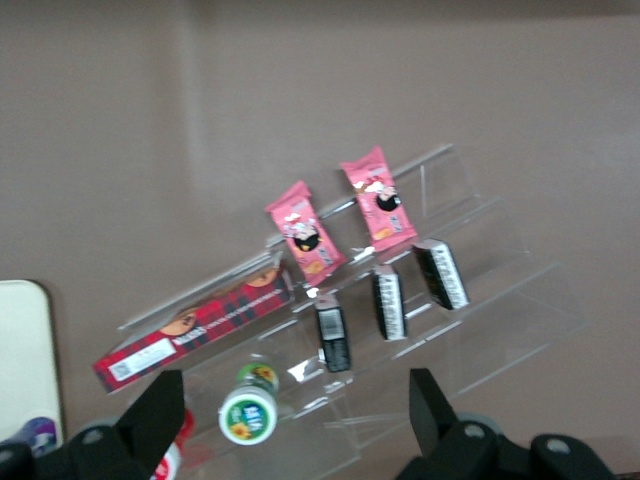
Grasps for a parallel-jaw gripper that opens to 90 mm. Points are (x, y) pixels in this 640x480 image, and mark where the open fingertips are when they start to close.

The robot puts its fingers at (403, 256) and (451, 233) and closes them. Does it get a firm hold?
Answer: Yes

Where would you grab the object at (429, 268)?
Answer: [[419, 280], [457, 263]]

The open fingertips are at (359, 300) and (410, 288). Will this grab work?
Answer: Yes

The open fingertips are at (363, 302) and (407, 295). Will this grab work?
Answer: Yes

